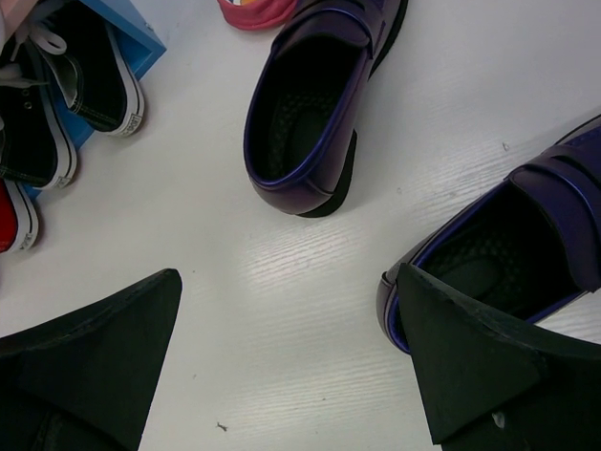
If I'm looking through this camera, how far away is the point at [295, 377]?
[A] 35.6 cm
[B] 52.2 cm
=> A
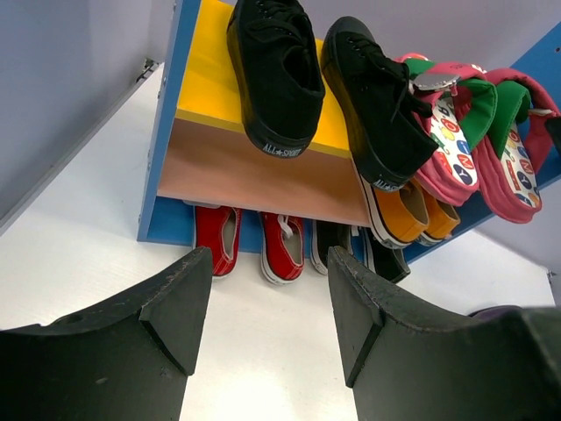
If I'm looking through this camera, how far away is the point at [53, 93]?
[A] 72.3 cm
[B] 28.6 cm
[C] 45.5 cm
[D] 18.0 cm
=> C
